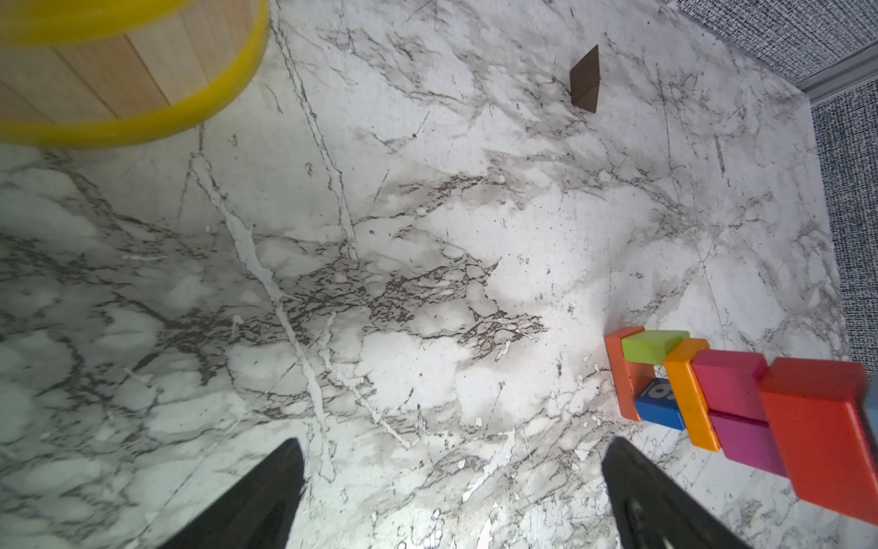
If this photo were flipped top-to-bottom, would the blue number block at (656, 403) appear to the right or left of the yellow cylinder at (117, 73)? Answer: right
Which way should the gripper drift, right or left, to steer clear of the blue number block at (656, 403)? Answer: left
If a gradient fades the image to black at its top edge, which of the yellow cylinder at (117, 73) or the blue number block at (656, 403) would be dimmed more? Answer: the yellow cylinder
Which half, bottom or top, does the dark brown block at (586, 71) occupy after the frame is given a three-quarter turn clockwise? Answer: top
In image pixels, stepping by dx = x of the yellow cylinder at (117, 73) minus x of the dark brown block at (586, 71) moves you which way, left or right? Answer: left
Which wording, closer to or farther from, turns 'the blue number block at (656, 403) is ___ the lens than the yellow cylinder at (117, 73)' into a correct statement? Answer: farther from
